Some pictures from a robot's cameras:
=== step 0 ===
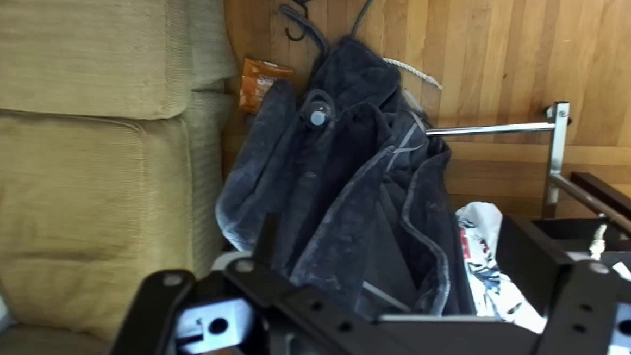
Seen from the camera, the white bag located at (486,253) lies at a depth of 70.0 centimeters.
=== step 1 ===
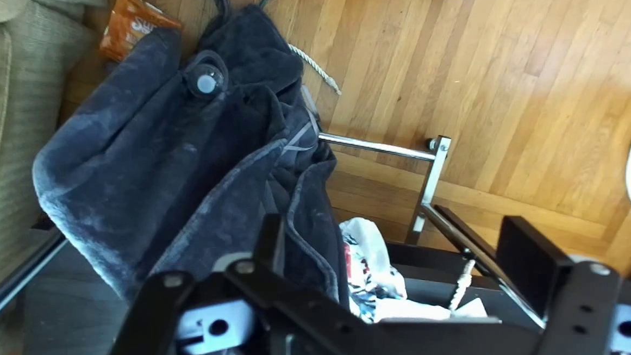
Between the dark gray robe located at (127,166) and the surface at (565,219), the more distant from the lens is the surface at (565,219).
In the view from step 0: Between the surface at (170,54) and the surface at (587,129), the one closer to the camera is the surface at (170,54).
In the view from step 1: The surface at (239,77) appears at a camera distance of 84.6 centimeters.
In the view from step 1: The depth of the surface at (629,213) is 121.9 centimeters.
